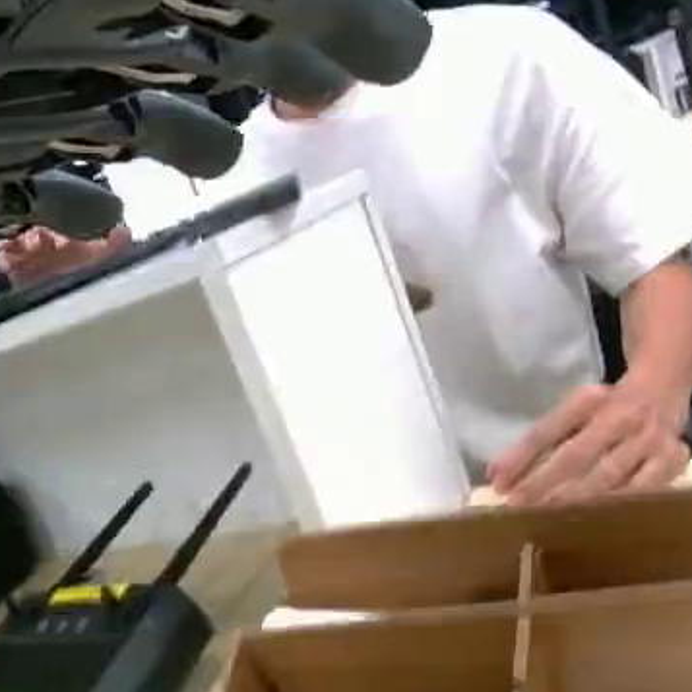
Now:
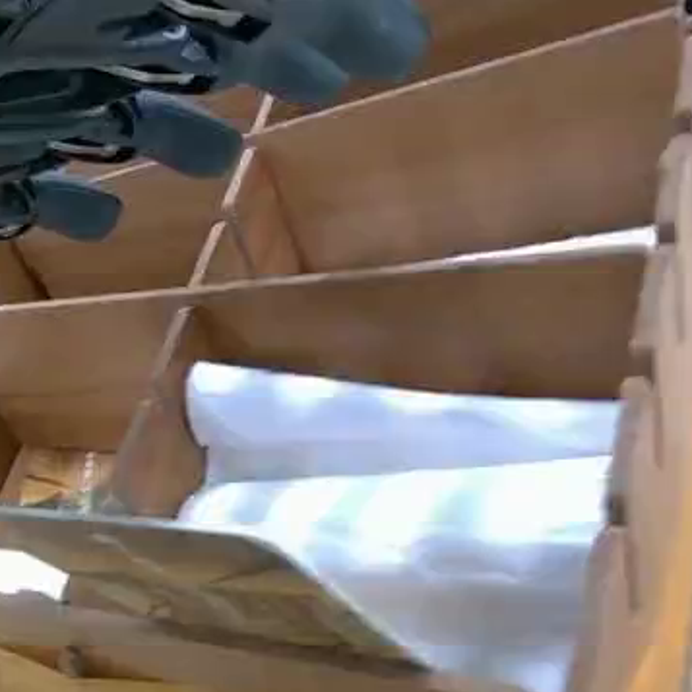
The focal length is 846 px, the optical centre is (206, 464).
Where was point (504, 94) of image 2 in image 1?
out of view
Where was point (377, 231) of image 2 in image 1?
[636, 689]
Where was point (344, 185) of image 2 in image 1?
[608, 653]
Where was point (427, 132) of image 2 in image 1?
out of view
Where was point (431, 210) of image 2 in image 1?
[690, 679]
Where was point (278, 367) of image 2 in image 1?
out of view
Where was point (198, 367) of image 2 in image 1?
out of view
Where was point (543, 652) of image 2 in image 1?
out of view
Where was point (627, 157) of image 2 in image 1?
out of view
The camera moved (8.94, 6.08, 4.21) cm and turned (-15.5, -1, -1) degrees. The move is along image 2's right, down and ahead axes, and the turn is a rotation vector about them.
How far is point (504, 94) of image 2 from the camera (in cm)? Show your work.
In image 1: out of view, so can't triangulate
Estimated depth ≈ 18.3 cm
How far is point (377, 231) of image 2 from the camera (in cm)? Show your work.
In image 1: (636, 689)
Lens distortion: small
Without the rotation = (636, 689) rotated by (15.5, 1, 1) degrees = (637, 463)
Disparity in x = 637 - 377 = 260 px
Pixels from centre = 637 - 206 = 431 px
Depth = (focal length · move right - pixels from centre · move ahead) / disparity = (846 · 8.94 - 431 · 4.21) / 260 = (7563.24 - 1814.51) / 260 = 5748.73 / 260 = 22.1 cm
